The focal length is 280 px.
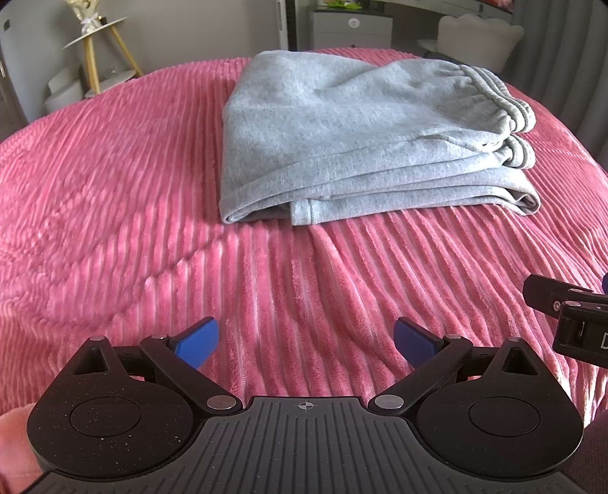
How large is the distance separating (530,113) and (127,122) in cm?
63.4

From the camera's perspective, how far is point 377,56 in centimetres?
54.7

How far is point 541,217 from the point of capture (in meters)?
0.268

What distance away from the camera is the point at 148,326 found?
0.682 ft

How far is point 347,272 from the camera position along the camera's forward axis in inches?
8.88

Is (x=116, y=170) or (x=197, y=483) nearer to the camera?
(x=197, y=483)

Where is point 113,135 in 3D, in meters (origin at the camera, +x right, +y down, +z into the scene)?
(-0.333, -0.214, 0.387)

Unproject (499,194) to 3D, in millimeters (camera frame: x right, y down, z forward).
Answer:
(211, -68, 250)

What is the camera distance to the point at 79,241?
0.260m

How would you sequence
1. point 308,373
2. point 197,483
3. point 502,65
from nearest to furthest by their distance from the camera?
point 197,483, point 308,373, point 502,65

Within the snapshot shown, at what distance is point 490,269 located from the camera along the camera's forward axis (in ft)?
0.730

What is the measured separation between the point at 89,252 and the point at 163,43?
101.36 inches

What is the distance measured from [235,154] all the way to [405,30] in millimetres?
2003

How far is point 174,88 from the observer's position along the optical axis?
1.472 feet

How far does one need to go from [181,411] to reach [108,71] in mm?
3062

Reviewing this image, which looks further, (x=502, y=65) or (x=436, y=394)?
(x=502, y=65)

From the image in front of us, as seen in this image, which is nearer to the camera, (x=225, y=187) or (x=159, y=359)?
(x=159, y=359)

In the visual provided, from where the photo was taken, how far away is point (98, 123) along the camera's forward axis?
424mm

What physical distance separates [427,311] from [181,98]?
0.502m

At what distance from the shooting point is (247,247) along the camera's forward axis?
249mm

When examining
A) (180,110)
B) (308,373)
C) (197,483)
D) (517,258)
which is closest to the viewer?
(197,483)

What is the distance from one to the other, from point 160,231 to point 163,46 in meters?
2.591

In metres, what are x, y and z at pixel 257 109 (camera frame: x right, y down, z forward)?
(-0.048, -0.155, 0.269)
